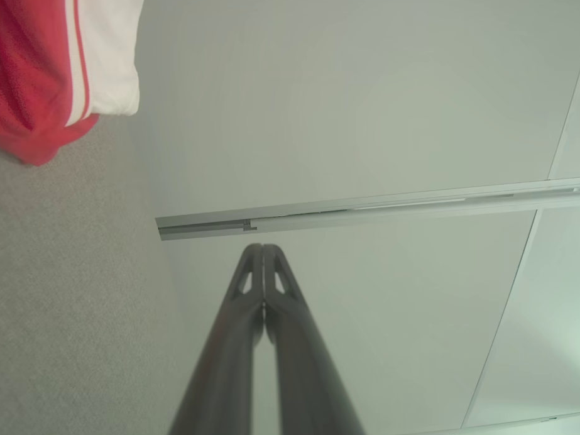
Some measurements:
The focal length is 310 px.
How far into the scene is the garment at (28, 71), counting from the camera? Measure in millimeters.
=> 132 mm
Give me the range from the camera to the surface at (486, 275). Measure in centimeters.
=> 81.5 cm
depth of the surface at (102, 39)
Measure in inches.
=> 6.7 in
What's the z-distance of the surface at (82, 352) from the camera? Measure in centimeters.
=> 20.9 cm
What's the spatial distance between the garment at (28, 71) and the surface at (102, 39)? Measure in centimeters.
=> 5.3 cm
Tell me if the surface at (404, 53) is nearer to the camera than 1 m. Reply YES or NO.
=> YES
